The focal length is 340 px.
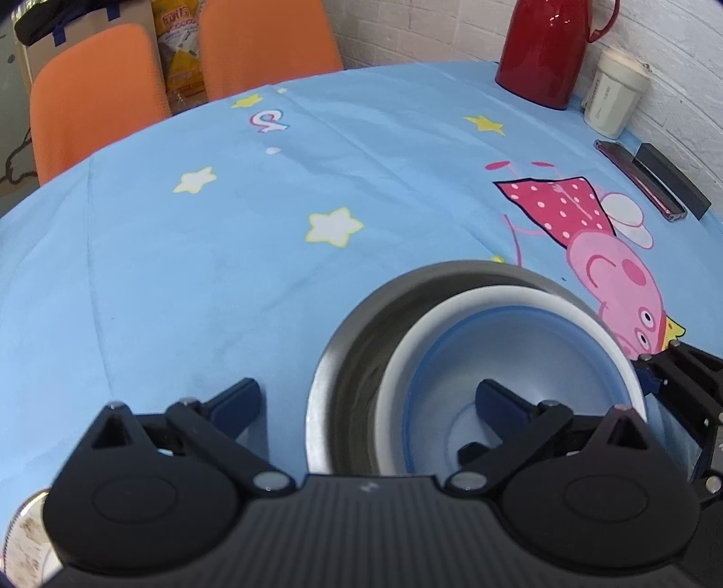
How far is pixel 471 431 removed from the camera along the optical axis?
137 mm

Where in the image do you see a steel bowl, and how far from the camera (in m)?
(357, 344), 0.116 m

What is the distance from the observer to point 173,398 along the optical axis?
0.142m

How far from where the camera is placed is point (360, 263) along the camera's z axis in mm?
200

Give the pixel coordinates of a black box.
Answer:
(675, 181)

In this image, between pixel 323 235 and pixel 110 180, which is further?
pixel 110 180

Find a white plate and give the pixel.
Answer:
(23, 543)

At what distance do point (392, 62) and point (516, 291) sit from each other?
3.039ft

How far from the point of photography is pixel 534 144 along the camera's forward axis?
0.324 metres

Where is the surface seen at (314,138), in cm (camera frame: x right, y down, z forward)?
(-5.4, -15.0, 28.2)

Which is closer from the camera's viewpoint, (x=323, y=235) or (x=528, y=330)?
(x=528, y=330)

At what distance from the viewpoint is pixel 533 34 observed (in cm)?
34.5

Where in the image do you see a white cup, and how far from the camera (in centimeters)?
(615, 100), 34.1 centimeters

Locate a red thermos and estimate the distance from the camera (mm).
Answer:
(547, 50), 352 mm

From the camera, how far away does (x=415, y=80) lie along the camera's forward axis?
1.325ft

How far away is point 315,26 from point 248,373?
919 mm

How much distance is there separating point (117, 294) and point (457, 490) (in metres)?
0.220

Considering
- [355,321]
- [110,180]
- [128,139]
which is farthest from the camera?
[128,139]

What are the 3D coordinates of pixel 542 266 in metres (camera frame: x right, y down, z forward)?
(0.116, -0.024, 0.211)

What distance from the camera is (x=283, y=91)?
0.351 m

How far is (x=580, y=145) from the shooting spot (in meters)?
0.351

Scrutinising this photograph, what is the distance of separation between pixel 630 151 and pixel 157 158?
2.123 ft
